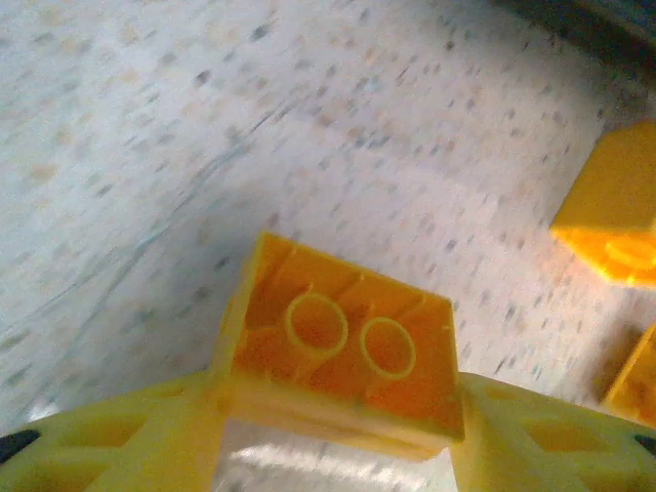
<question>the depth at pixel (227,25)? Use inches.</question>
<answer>About 3.9 in</answer>
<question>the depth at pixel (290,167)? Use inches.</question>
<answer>About 4.1 in</answer>
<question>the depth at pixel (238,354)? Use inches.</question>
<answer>About 2.7 in</answer>
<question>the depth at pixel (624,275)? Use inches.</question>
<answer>About 4.9 in</answer>
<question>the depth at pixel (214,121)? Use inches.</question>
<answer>About 3.9 in</answer>
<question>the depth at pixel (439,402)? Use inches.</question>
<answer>About 3.1 in</answer>
